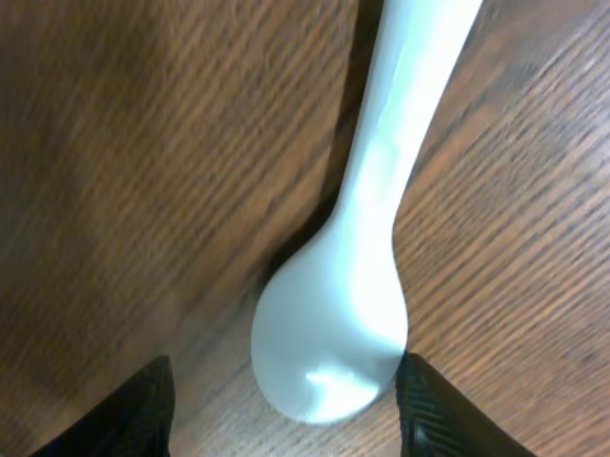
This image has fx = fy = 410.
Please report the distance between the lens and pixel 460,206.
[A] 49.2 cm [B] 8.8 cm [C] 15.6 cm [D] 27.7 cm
B
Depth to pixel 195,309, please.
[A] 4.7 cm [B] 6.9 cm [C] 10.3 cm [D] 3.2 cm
C
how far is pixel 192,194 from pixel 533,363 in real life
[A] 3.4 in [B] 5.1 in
A
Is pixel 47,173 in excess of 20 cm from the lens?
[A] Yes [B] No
B
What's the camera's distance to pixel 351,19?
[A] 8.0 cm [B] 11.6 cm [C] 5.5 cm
A
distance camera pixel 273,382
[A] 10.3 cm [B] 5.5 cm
A
